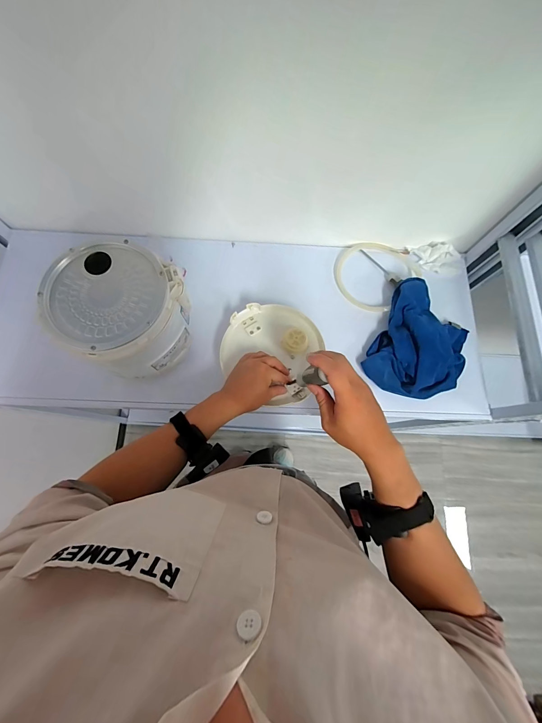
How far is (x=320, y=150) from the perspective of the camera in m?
0.649

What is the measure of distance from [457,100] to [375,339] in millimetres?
453

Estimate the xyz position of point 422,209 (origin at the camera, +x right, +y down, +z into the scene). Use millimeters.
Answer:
(346, -347, 668)

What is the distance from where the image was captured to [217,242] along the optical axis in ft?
2.311

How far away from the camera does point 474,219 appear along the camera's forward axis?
2.122 ft

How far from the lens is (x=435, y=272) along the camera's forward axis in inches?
27.68

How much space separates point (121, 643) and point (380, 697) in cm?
15.6

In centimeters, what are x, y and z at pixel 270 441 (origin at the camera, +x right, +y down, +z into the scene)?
(-0.1, 41.9, 154.0)

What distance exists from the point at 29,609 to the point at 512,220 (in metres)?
0.879

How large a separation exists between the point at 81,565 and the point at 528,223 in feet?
2.860

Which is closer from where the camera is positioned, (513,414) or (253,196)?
(513,414)

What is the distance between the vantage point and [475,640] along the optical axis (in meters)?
0.289

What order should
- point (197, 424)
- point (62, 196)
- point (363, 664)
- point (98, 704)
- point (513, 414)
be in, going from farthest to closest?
1. point (62, 196)
2. point (513, 414)
3. point (197, 424)
4. point (363, 664)
5. point (98, 704)

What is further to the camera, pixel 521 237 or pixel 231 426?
pixel 231 426

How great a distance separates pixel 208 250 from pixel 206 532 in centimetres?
61.7

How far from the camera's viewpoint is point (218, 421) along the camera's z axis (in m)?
0.465

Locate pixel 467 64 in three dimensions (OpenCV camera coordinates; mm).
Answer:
(335, -505, 499)

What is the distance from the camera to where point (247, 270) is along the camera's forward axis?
680 mm

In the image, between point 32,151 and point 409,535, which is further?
point 32,151

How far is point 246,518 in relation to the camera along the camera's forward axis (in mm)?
282

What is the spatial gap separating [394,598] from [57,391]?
2.895 feet

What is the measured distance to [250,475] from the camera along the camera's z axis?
13.50 inches

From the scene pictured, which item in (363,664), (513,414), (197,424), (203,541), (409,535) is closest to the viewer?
(363,664)
